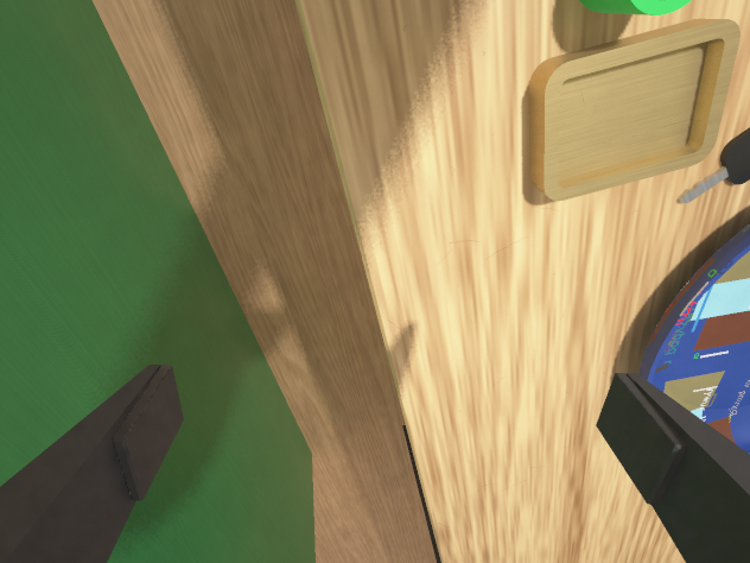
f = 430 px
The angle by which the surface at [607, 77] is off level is 0°.
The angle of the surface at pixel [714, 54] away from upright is 0°.
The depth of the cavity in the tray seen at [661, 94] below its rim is 8 millimeters.
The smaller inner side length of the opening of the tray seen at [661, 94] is 46 millimeters.
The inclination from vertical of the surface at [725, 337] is 90°.
